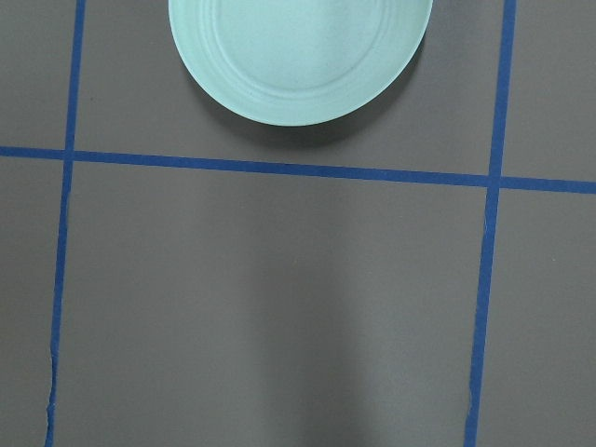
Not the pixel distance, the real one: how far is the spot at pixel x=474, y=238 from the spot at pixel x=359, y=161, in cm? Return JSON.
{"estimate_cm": 12}
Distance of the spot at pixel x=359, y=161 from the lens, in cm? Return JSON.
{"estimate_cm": 39}
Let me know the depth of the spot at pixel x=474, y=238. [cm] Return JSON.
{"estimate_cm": 38}
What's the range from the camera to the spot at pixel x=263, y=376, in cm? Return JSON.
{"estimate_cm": 41}
